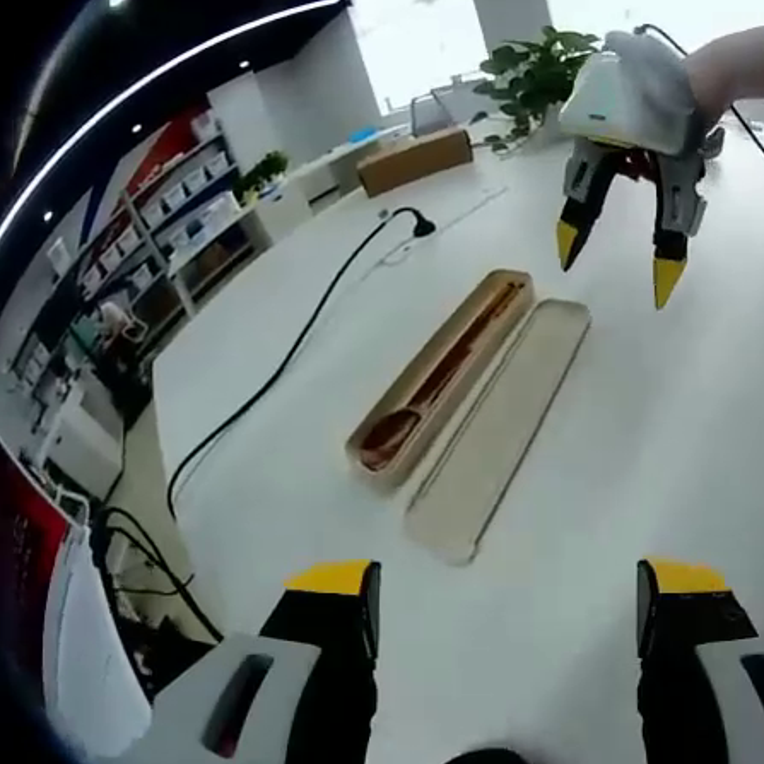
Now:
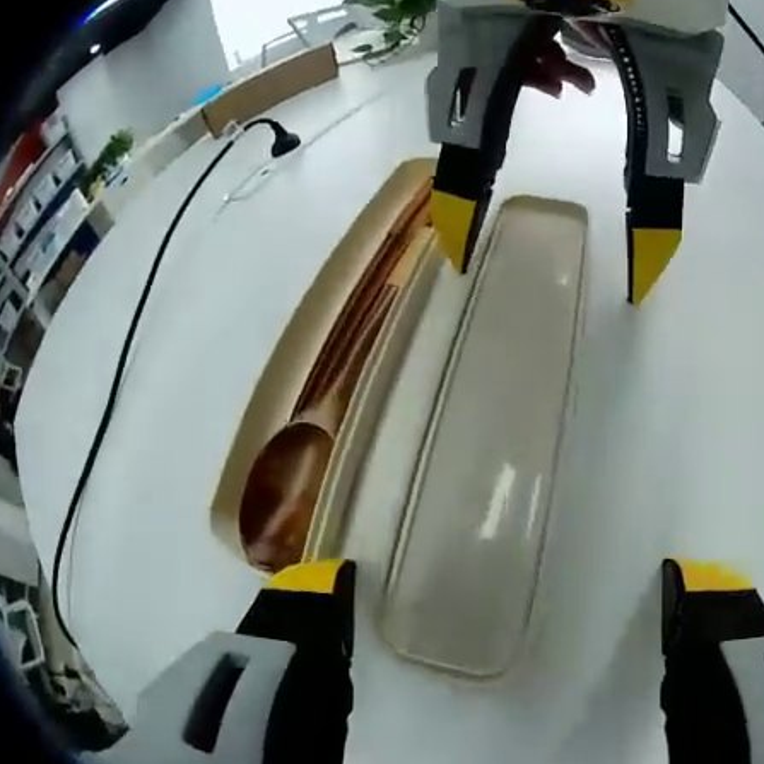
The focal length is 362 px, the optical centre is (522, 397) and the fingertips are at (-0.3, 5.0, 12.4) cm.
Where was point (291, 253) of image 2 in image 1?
[420, 316]
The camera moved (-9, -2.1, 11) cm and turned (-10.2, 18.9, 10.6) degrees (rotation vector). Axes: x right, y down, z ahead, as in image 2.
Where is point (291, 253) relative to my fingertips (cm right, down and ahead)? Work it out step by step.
Same point in image 1: (420, 316)
Lens distortion: too large to triangulate
Depth by eye ≈ 18.5 cm
Right of the camera ≈ -14.8 cm
Down from the camera ≈ -9.2 cm
From the fingertips = (right, down, depth) - fingertips = (-14.8, -9.2, 18.5) - (-0.3, 5.0, 12.4) = (-14.5, -14.2, 6.1) cm
Is that point where the fingertips would close? no
